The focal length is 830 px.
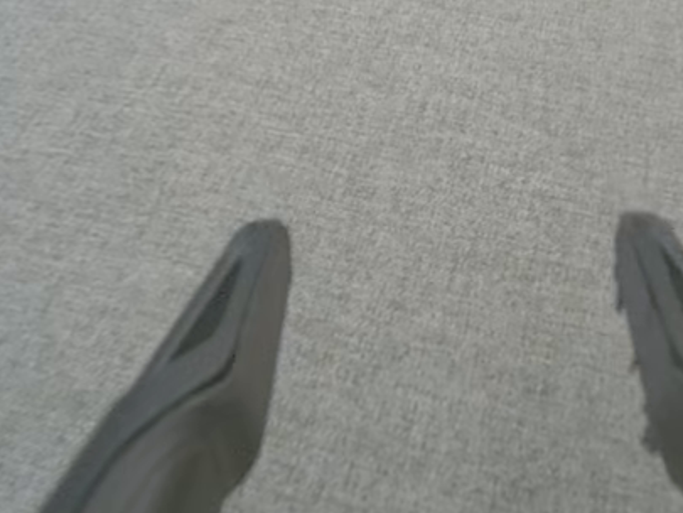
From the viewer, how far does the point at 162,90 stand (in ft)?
0.652

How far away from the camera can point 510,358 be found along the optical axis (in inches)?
6.17

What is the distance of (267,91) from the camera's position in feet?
0.642

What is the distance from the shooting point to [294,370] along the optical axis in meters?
0.159

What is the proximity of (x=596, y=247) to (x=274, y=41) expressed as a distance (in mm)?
95

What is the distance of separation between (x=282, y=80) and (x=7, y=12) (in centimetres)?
7.9

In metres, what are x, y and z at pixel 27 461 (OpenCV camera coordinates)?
(-0.054, 0.036, 0.156)

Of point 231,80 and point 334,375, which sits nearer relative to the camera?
point 334,375

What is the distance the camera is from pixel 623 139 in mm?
181

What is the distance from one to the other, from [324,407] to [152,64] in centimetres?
9.8

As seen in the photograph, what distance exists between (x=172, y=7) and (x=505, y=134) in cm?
9.4

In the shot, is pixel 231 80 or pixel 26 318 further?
pixel 231 80

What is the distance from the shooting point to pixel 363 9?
21.1 centimetres

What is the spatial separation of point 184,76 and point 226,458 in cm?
13.4

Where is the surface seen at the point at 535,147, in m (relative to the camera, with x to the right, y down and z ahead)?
(0.044, -0.024, 0.181)

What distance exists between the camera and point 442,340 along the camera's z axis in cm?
16.0

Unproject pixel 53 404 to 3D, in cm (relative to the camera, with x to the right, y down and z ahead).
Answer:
(-5.2, 2.6, 16.1)

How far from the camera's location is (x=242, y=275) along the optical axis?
3.78 inches

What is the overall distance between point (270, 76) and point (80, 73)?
4.6cm

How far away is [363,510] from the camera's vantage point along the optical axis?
14.7 centimetres
